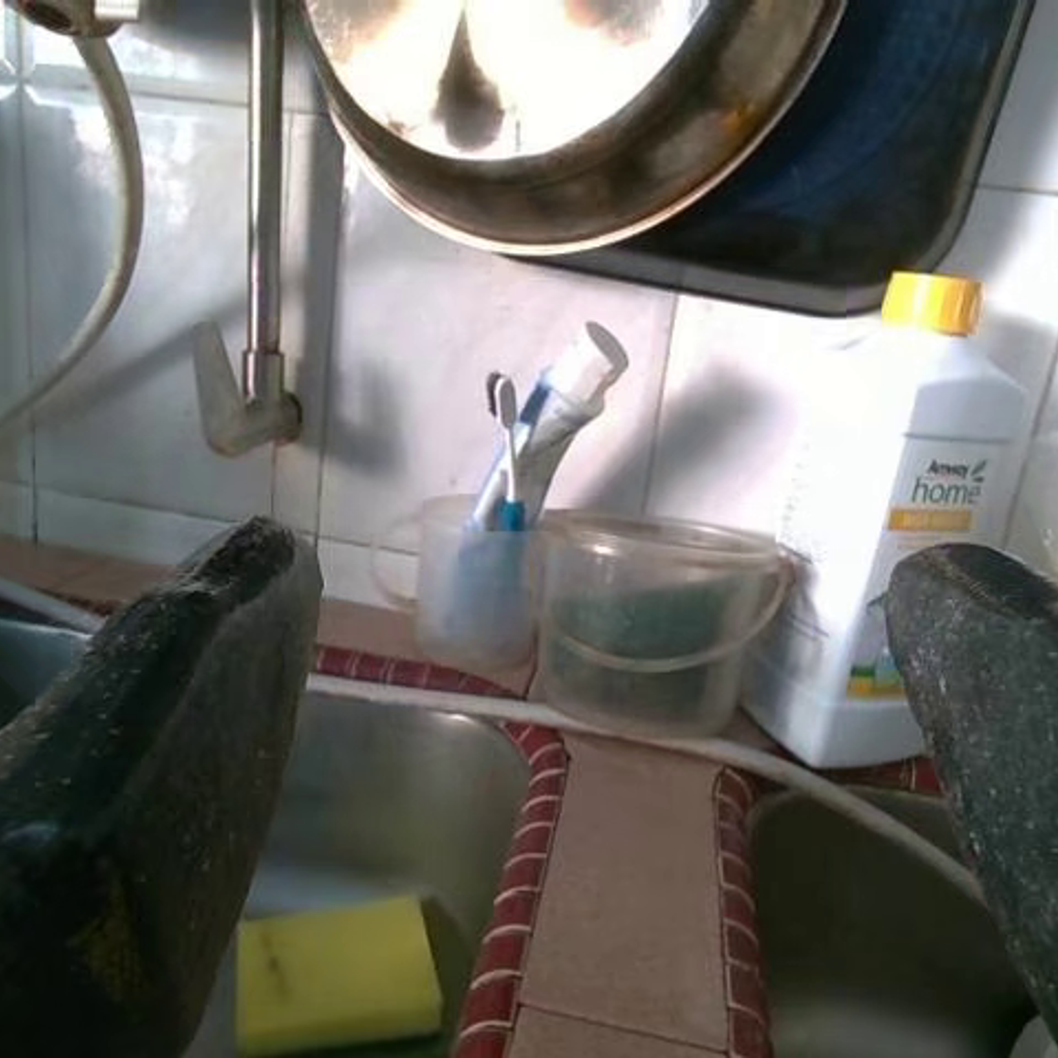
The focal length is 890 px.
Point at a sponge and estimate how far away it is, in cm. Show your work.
Position in the image: (325, 979)
Endpoints: (239, 991), (433, 963)
Span in pixels = √((433 − 239)² + (991 − 963)²) = 196 px
Physical span ≈ 9.3 cm
Distance = focal length × physical span ÷ span in pixels = 890 × 9.3 ÷ 196 = 42.2 cm
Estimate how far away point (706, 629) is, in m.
0.392
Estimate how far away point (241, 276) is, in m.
0.503
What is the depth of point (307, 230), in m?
0.490
